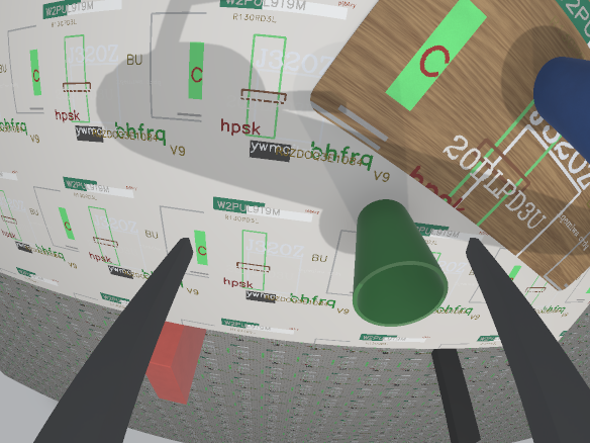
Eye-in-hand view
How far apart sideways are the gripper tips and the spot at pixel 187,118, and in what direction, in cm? 11.0 cm left
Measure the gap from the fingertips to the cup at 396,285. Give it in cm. 16.6 cm
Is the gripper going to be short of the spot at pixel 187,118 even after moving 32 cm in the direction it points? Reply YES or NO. NO
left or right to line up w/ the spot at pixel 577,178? right
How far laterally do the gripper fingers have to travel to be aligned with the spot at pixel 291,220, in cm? 3.2 cm left
